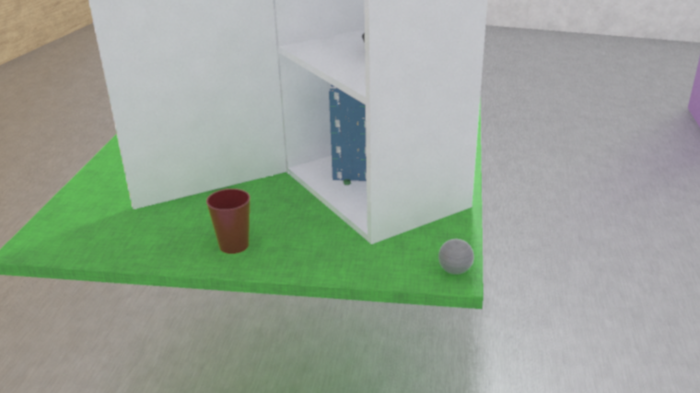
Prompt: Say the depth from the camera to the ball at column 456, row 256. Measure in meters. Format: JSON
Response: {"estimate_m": 1.31}

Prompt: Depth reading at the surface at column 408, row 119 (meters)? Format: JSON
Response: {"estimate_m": 1.35}

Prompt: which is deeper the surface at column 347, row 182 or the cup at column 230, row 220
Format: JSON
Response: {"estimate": "surface at column 347, row 182"}

